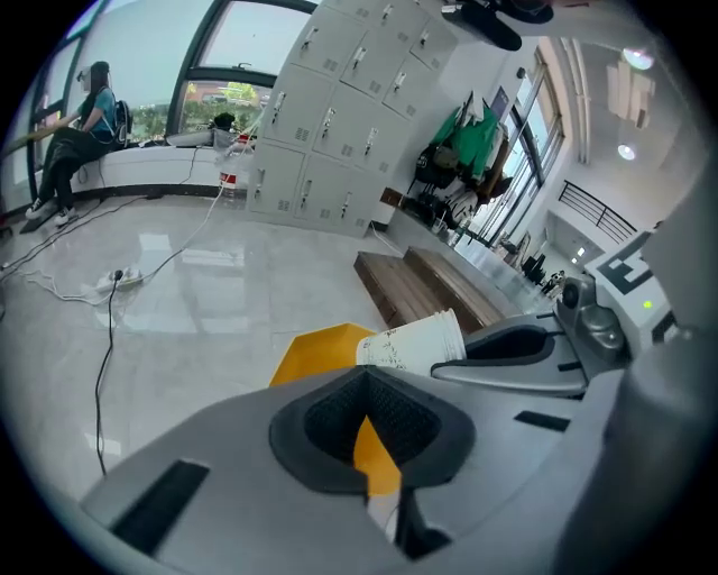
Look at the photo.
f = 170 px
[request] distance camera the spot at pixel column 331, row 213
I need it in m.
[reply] Approx. 1.167m.
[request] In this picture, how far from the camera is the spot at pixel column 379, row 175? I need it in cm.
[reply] Approx. 109.6cm.
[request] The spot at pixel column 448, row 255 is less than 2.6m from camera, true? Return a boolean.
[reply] True
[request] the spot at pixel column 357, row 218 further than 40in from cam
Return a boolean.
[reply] True
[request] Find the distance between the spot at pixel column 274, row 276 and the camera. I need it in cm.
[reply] Approx. 68.2cm.
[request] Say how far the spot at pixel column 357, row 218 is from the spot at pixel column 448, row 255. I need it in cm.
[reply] Approx. 76.1cm.
